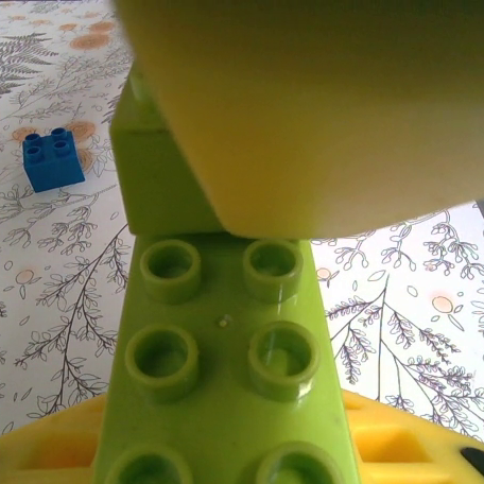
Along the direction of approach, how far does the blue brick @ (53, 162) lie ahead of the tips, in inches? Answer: about 6.9 in
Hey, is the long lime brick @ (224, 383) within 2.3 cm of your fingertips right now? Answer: no
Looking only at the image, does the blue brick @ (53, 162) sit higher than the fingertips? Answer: yes
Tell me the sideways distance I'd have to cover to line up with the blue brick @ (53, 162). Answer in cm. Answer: 10.0 cm to the left
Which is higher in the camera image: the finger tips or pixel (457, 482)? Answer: the finger tips
